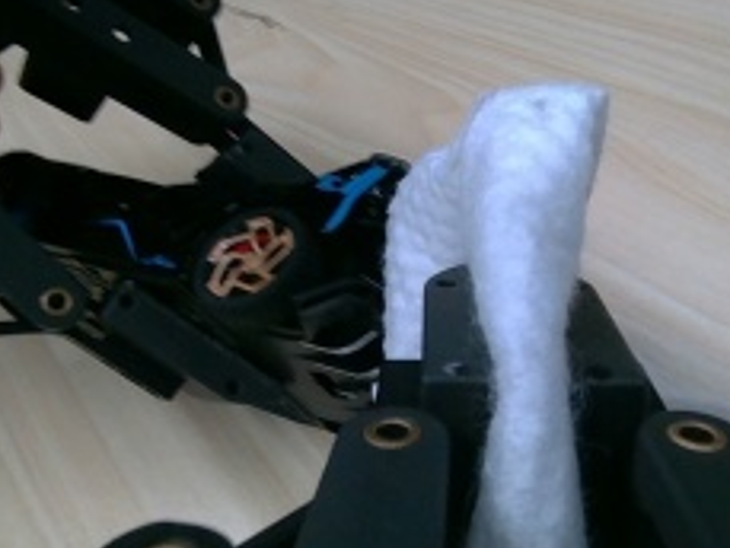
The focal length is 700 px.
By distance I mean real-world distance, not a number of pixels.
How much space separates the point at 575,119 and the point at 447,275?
2.8 cm

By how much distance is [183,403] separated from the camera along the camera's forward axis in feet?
0.65

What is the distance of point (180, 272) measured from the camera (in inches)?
5.27

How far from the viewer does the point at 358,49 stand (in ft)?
0.95

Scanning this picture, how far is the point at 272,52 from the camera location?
32.0cm

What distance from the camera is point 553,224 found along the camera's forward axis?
87 millimetres

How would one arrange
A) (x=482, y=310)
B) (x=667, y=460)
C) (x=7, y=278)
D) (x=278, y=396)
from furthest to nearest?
(x=278, y=396), (x=7, y=278), (x=482, y=310), (x=667, y=460)

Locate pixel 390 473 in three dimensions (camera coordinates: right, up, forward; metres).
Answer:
(0.002, -0.018, 0.063)

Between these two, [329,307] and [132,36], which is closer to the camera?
[329,307]

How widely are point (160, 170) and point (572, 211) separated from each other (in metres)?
0.23

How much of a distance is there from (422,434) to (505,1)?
24.5 cm

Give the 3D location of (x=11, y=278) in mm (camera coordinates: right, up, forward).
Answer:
(-61, -1, 127)

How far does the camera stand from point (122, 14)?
0.473 feet

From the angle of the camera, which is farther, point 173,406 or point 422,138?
point 422,138

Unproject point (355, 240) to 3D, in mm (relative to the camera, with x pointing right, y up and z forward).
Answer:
(-1, 5, 103)

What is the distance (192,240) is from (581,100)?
7.6 cm

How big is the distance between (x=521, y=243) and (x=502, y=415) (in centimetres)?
2.2

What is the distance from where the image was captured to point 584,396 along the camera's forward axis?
0.08 meters

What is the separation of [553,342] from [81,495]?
153mm

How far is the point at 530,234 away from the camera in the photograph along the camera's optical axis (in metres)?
0.09

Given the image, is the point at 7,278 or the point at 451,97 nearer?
the point at 7,278

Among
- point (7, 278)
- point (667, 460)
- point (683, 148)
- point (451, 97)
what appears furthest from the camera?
point (451, 97)

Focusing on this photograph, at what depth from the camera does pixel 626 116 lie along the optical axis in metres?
0.20
